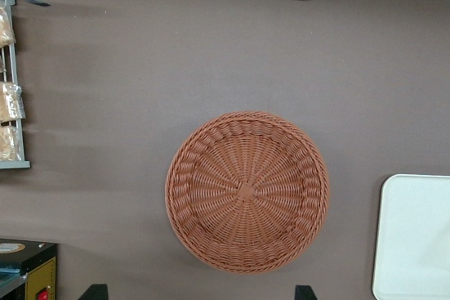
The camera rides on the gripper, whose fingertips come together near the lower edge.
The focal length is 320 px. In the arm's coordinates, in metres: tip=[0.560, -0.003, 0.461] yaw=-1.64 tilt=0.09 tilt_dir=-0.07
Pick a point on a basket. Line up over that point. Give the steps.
Basket: at (247, 193)
Spot straight below the gripper: (220, 198)
Offset right in the picture ≈ 0.051 m
Offset up in the picture ≈ 0.010 m
Picture right, in the arm's axes = (cos(yaw), sin(yaw)) = (cos(-1.64), sin(-1.64)) = (-0.069, -0.998)
Picture up, in the arm's axes = (-sin(yaw), cos(yaw)) = (0.998, -0.069)
Move = offset right × picture right + offset up × picture up = 0.051 × (-0.069, -0.998) + 0.010 × (0.998, -0.069) = (0.006, -0.052) m
Goal = tip + move = (0.560, -0.003) + (0.006, -0.052) = (0.566, -0.055) m
Length of the move = √(0.006² + (-0.052)²) = 0.052 m
Lined up already (within 0.02 m)? 0.052 ≥ 0.02, so no
